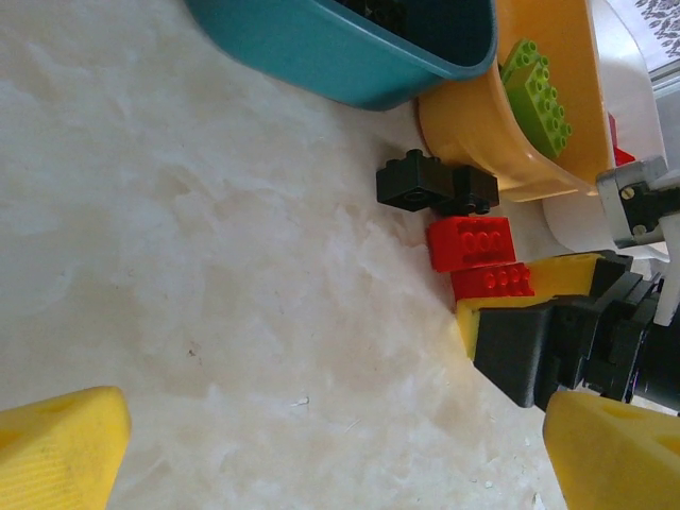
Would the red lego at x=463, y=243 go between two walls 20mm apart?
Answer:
no
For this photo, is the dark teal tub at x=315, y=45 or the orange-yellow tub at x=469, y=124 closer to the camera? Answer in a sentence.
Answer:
The dark teal tub is in front.
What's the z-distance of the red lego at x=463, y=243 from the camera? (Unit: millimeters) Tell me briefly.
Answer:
Somewhere near 250mm.
